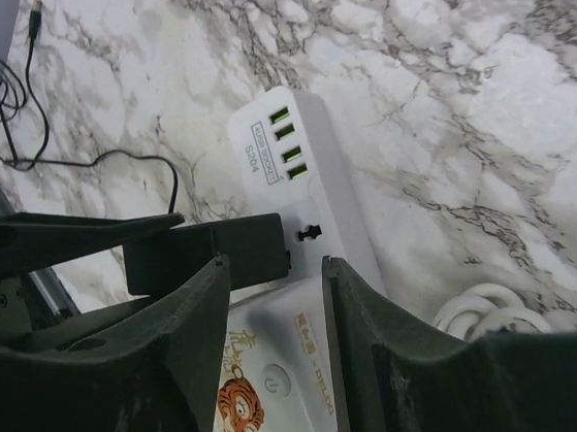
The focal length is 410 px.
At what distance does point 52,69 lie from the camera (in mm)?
388

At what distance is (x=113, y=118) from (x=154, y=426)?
1.051 feet

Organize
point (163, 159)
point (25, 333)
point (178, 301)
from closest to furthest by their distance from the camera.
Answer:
point (178, 301), point (25, 333), point (163, 159)

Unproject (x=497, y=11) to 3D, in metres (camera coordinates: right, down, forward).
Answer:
(0.094, -0.092, 0.177)

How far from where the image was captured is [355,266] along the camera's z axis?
0.201 m

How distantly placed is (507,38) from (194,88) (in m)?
0.197

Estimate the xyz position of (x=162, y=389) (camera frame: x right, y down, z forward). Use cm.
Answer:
(-2.4, 3.3, 7.7)

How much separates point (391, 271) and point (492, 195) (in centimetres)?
6.4

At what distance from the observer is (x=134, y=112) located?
32.4 cm

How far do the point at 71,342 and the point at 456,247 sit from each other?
17.4 centimetres

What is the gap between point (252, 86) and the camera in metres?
0.257

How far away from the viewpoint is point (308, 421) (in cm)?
14.9

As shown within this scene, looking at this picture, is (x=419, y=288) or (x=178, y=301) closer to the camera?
(x=178, y=301)

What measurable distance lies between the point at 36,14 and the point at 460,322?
0.455 meters

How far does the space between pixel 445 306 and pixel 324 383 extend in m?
0.071

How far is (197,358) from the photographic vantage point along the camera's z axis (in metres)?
0.103

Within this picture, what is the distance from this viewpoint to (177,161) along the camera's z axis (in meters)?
0.302

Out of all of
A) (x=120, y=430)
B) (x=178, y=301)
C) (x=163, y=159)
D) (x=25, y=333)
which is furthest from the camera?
(x=163, y=159)

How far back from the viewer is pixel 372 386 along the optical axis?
6.4 centimetres

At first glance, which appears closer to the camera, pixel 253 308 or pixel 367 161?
pixel 253 308

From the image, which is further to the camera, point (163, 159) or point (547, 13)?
point (163, 159)

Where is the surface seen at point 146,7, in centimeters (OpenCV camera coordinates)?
(-10.8, -15.9, 30.6)

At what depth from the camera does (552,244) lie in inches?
6.85
